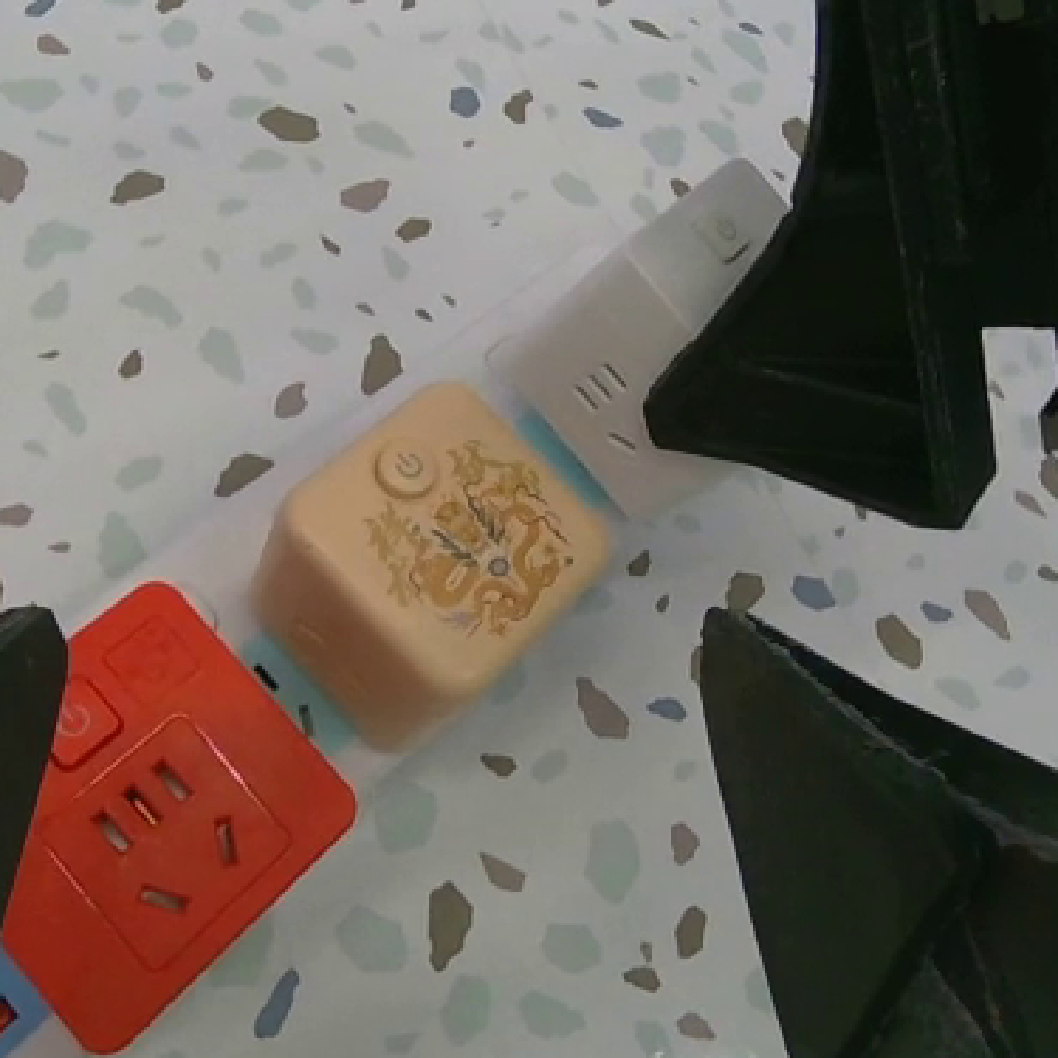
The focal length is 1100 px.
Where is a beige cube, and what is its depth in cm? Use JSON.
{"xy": [416, 565], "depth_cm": 22.3}
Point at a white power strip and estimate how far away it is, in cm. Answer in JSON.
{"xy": [585, 362], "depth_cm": 26.3}
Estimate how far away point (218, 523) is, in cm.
27.8
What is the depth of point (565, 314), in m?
0.261
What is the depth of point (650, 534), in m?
0.350
